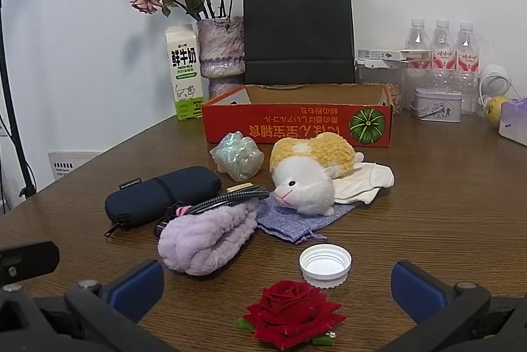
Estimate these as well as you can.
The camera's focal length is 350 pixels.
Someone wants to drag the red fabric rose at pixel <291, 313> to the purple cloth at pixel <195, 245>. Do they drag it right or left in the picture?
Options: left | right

left

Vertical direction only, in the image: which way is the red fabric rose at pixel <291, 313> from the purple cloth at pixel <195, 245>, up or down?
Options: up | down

down

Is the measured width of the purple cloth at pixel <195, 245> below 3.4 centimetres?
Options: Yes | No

No

